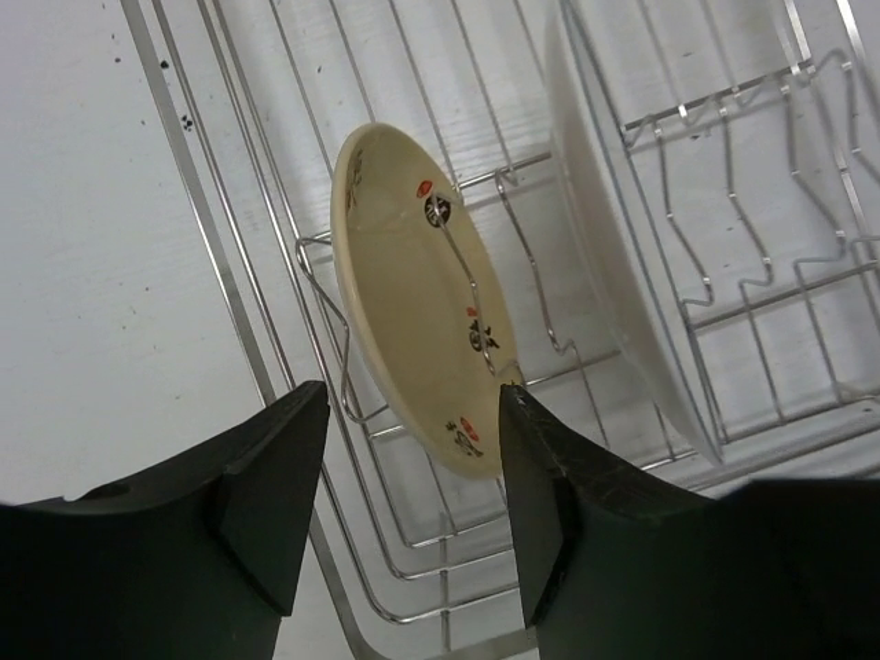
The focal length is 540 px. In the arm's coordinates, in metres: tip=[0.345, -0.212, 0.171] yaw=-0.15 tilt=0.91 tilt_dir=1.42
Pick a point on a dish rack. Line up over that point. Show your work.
Dish rack: pixel (410, 539)
Where the gripper would land: (414, 387)
Error right in the image ≈ -0.008 m
Error up in the image ≈ -0.097 m
Image right, in the arm's axes = (cos(yaw), sin(yaw)) = (cos(-0.15), sin(-0.15)) = (0.989, -0.149)
Image up, in the arm's axes = (-sin(yaw), cos(yaw)) = (0.149, 0.989)
Move = error right × image right + error up × image up = -0.008 × (0.989, -0.149) + (-0.097) × (0.149, 0.989) = (-0.022, -0.095) m
New position = tip + move = (0.345, -0.212) + (-0.022, -0.095) = (0.323, -0.307) m
Distance to move = √((-0.022)² + (-0.095)²) = 0.098 m
Lined up already (within 0.02 m)? 0.098 ≥ 0.02, so no
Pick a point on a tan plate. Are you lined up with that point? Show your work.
Tan plate: pixel (404, 285)
Where the gripper would land: (414, 387)
Error right in the image ≈ -0.006 m
Error up in the image ≈ 0.038 m
Image right, in the arm's axes = (cos(yaw), sin(yaw)) = (cos(-0.15), sin(-0.15)) = (0.989, -0.149)
Image up, in the arm's axes = (-sin(yaw), cos(yaw)) = (0.149, 0.989)
Move = error right × image right + error up × image up = -0.006 × (0.989, -0.149) + 0.038 × (0.149, 0.989) = (0.000, 0.038) m
New position = tip + move = (0.345, -0.212) + (0.000, 0.038) = (0.345, -0.174) m
Distance to move = √(0.000² + 0.038²) = 0.038 m
Lined up (within 0.02 m)? 0.038 ≥ 0.02, so no
